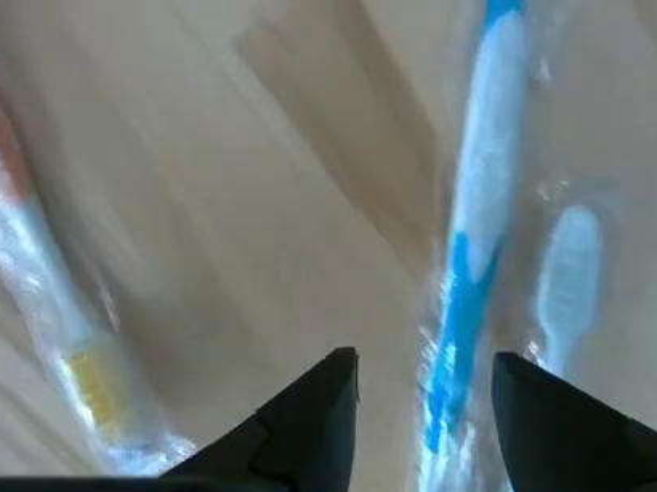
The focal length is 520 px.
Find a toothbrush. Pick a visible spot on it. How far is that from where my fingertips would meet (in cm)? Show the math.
Where the fingertips would meet: at (428, 383), depth ≈ 11.0 cm
Toothbrush: at (492, 135), depth ≈ 12.8 cm
Forward = object depth - fingertip depth = 12.8 - 11.0 = 1.8 cm
Right of the fingertips ≈ 1.8 cm
Down from the fingertips ≈ -5.8 cm
Distance = √(forward² + right² + down²) = √(1.8² + 1.8² + (-5.8)²) = 6.3 cm
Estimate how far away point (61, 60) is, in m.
0.121
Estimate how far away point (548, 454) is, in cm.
7.8
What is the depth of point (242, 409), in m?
0.144
